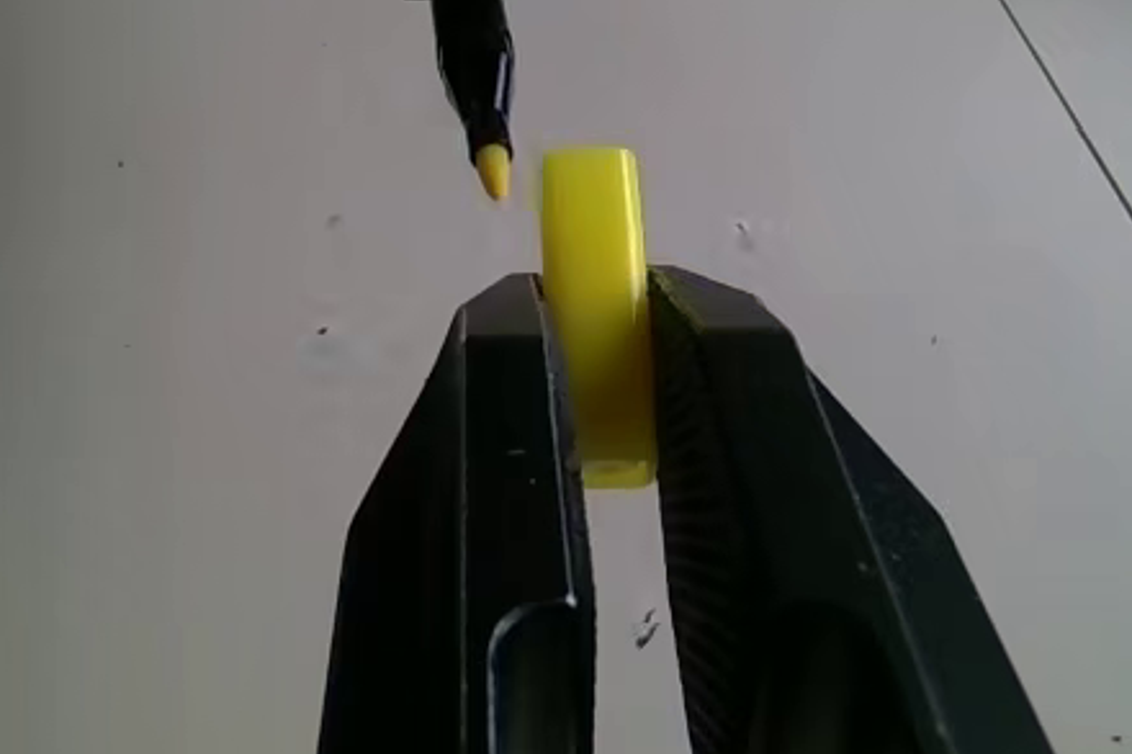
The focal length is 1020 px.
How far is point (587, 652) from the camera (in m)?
0.06
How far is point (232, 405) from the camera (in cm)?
21.5
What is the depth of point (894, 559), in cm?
6.3
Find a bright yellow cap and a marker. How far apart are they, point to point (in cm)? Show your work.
Bright yellow cap: pixel (595, 276), depth ≈ 9.5 cm
Marker: pixel (469, 19), depth ≈ 11.7 cm
Gap in the image plane ≈ 3.1 cm
Depth gap = 11.7 - 9.5 = 2.2 cm
Distance = √(gap in the image plane² + depth gap²) = √(3.1² + 2.2²) = 3.8 cm
